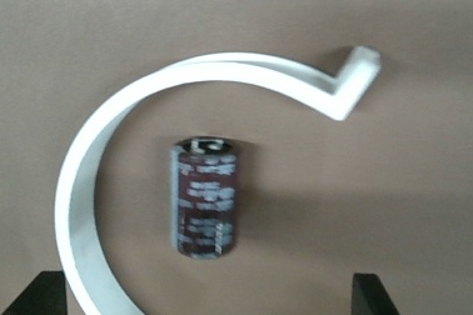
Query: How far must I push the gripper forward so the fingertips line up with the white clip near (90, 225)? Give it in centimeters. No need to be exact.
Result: 7 cm
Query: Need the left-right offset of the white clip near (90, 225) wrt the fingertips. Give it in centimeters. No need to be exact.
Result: Left 6 cm
